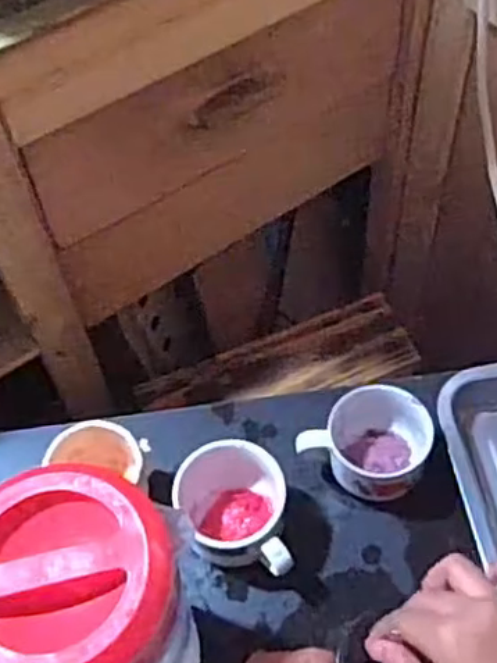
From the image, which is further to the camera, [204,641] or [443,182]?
[443,182]

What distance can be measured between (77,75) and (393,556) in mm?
455

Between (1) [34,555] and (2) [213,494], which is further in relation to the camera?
(2) [213,494]

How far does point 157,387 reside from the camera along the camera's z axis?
902mm

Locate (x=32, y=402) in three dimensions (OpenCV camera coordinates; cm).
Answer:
(-24.3, 7.9, 94.7)

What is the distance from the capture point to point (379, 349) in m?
0.920

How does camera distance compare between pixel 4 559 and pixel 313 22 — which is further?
pixel 313 22

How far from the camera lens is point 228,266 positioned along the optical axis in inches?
41.64

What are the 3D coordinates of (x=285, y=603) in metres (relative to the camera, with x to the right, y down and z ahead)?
(0.029, 0.215, 0.668)

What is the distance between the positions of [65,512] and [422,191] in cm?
70.0

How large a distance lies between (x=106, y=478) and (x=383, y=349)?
511 mm

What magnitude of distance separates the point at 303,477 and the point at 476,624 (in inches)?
10.31

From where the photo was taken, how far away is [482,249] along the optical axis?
100.5cm

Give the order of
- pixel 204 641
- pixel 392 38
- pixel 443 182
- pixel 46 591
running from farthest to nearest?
1. pixel 443 182
2. pixel 392 38
3. pixel 204 641
4. pixel 46 591

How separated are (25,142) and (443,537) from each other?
46.0 cm

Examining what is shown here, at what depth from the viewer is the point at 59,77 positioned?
642 mm

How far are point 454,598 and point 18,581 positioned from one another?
0.803ft

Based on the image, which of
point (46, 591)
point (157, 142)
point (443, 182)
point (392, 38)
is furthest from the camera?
point (443, 182)

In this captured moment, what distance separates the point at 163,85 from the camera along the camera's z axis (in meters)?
0.716

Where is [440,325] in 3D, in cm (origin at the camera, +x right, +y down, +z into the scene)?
(25.8, -0.8, 112.4)

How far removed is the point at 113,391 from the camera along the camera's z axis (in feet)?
3.321

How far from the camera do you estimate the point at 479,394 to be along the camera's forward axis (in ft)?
2.346

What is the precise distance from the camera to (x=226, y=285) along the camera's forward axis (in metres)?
1.061
